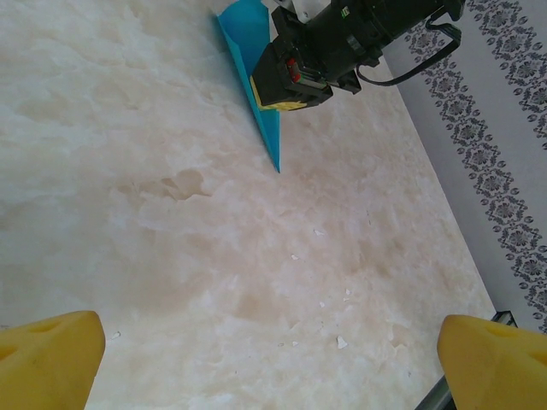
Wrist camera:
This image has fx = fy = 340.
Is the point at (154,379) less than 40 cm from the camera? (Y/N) Y
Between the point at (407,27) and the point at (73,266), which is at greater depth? the point at (407,27)
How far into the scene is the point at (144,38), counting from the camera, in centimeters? 31.4 cm
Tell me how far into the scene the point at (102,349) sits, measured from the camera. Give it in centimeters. 9.6 cm
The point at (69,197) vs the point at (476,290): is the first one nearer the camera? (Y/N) Y
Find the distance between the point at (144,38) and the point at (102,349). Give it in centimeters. 30.5 cm
